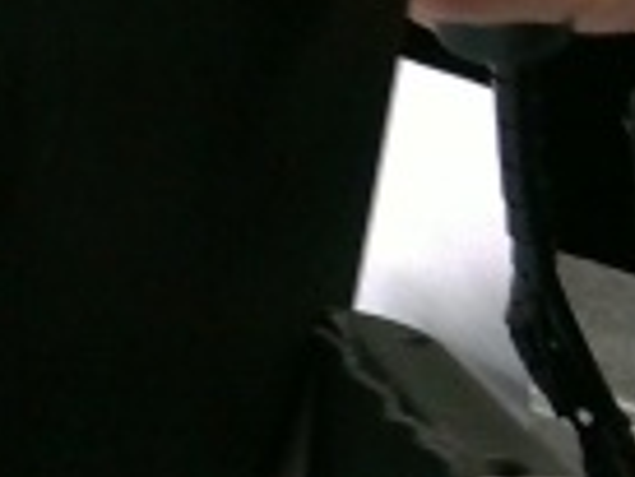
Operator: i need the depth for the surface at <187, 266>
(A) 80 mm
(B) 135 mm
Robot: A
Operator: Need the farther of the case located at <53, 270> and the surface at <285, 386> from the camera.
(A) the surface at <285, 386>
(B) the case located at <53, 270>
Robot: A
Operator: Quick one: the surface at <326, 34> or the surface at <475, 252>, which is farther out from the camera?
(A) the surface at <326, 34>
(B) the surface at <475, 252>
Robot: B
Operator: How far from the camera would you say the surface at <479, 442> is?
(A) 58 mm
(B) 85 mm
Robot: B
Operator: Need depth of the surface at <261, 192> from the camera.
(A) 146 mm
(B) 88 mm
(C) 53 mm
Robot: B
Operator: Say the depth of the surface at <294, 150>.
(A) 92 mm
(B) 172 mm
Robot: A
